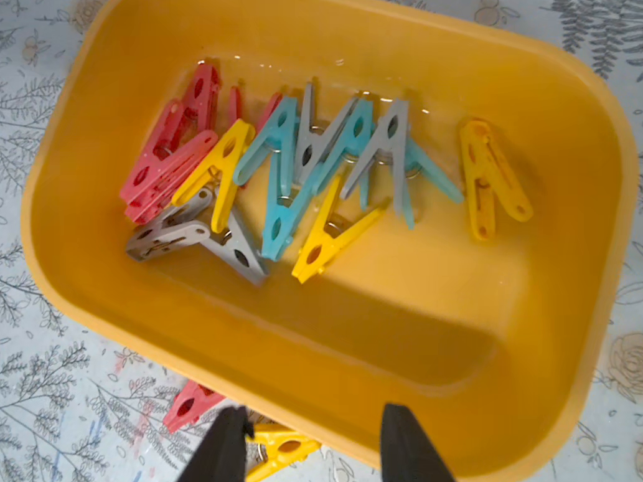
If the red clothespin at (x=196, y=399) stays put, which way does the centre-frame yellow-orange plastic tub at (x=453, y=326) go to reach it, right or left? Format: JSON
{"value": "left"}

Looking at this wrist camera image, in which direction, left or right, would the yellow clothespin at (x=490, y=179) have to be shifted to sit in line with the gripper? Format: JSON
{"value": "left"}

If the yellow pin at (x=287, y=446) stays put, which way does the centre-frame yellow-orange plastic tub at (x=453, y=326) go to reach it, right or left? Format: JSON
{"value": "left"}

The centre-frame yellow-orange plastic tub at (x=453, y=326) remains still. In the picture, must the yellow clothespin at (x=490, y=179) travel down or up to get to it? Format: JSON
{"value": "down"}

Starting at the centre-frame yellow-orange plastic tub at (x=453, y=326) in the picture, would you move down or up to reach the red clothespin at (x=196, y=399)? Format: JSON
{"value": "down"}

